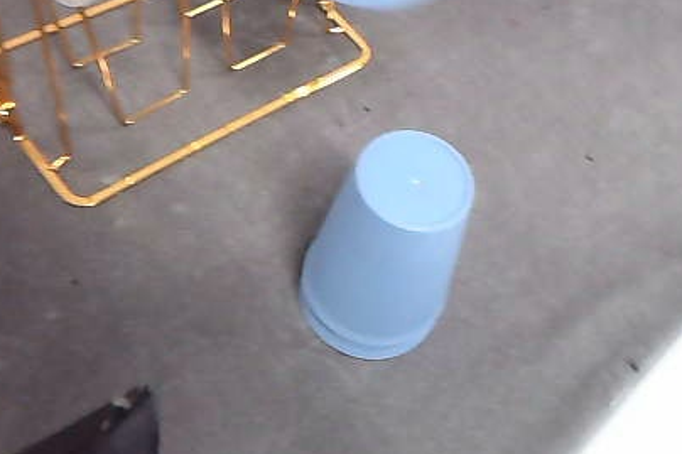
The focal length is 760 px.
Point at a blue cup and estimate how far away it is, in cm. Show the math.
Location: (378, 264)
Edge pixels: (329, 212), (452, 277)
Size in pixels = sqrt((452 - 329)^2 + (277 - 212)^2) = 139 px
True size ≈ 7.4 cm
Depth = focal length * true size / size in pixels = 760 * 7.4 / 139 = 40.5 cm
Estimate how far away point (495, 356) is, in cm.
46.2
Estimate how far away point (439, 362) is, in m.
0.452
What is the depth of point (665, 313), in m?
0.510
